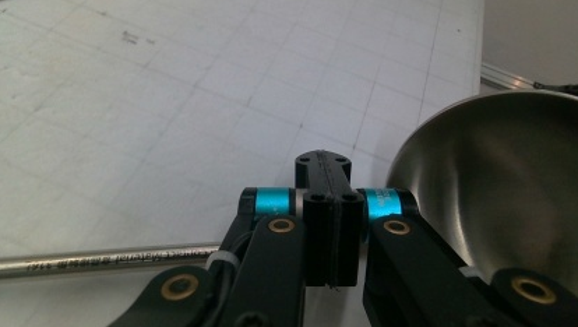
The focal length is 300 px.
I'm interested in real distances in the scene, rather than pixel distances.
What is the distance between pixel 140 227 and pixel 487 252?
0.361ft

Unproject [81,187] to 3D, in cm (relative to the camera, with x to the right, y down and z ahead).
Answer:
(-7.1, 0.8, 10.3)

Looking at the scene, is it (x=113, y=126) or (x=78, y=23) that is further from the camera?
(x=78, y=23)

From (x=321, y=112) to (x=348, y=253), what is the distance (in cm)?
7.2

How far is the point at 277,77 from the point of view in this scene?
138 mm

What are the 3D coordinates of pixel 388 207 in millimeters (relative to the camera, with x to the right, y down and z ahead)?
(26, 11, 78)

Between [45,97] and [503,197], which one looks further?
[45,97]

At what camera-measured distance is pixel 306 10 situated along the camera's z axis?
163 millimetres

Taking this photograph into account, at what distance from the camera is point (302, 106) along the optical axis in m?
0.132

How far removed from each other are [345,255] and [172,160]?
72 millimetres

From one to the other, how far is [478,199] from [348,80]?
3.02 inches

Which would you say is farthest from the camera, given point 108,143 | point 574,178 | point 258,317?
point 108,143

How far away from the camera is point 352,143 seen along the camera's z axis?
12.6cm

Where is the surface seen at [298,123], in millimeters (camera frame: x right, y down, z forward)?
(4, -17, 127)

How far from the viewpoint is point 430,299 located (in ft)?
0.159

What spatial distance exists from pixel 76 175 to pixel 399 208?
106 millimetres

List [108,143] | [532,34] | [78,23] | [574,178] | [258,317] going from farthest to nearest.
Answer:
[532,34] > [78,23] > [108,143] > [574,178] > [258,317]

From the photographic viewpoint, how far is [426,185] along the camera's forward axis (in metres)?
0.098

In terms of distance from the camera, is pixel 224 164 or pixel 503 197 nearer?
pixel 503 197

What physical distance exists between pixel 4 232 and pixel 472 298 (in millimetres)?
126

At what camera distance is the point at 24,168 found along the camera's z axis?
0.341 ft

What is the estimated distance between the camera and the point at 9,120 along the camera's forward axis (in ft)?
0.365

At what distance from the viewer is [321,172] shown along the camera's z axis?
0.284 feet
